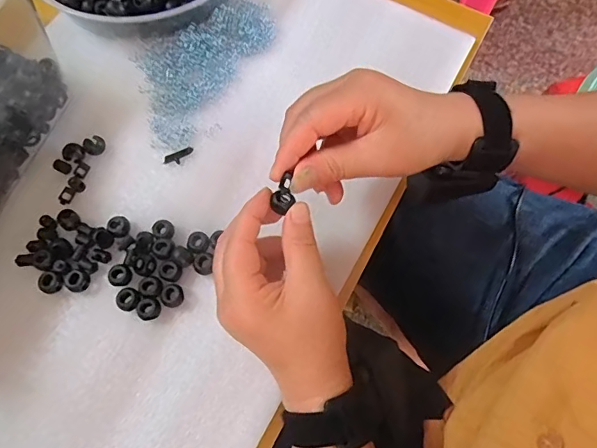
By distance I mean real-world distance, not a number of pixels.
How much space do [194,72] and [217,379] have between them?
0.27 metres

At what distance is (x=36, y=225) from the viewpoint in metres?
0.38

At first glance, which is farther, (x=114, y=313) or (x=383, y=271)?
(x=383, y=271)

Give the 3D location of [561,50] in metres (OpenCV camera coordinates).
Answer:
(0.568, -0.374, 1.013)

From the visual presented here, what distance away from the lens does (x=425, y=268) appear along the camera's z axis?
47.1 cm

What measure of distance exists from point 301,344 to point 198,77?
0.27 metres

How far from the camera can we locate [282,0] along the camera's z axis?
46.3cm

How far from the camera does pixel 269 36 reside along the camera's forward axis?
44.8 cm

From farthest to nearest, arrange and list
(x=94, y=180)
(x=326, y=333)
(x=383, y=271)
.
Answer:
(x=383, y=271) → (x=94, y=180) → (x=326, y=333)

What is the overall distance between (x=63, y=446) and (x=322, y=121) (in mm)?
287

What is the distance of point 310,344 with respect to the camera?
0.983 ft

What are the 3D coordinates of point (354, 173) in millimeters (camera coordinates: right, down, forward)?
(37, -34, 312)

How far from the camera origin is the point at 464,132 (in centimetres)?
31.9

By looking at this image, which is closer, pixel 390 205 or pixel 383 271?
pixel 390 205

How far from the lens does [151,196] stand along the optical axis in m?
0.40

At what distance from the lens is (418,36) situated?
456 millimetres

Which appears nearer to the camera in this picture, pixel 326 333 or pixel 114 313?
pixel 326 333

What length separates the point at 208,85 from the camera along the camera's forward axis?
1.413ft

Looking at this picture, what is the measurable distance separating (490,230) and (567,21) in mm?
860

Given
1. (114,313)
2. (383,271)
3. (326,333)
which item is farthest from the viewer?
(383,271)

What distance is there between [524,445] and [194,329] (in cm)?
23.4

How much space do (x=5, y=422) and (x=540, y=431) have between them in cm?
35.0

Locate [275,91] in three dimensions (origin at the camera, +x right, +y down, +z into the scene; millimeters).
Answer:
(-21, -122, 432)
